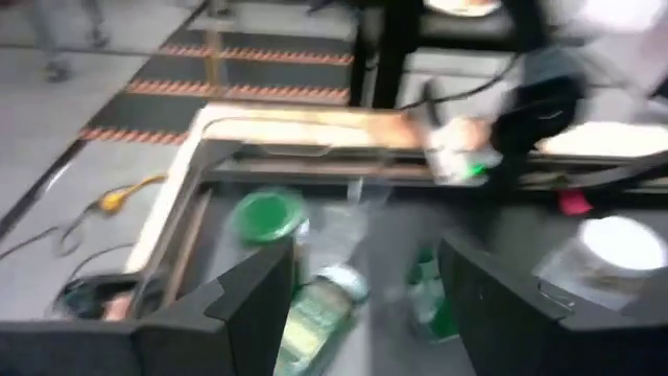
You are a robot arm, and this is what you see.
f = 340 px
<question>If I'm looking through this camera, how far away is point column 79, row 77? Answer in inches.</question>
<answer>Somewhere near 86 in.</answer>
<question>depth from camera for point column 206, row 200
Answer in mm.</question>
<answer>374 mm.</answer>
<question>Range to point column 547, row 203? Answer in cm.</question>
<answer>It's roughly 41 cm from the lens.</answer>
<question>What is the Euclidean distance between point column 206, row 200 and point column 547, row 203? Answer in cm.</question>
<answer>I get 41 cm.</answer>
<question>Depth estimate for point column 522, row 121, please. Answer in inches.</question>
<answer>It's roughly 14 in from the lens.</answer>
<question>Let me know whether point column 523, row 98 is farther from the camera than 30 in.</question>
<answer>No</answer>
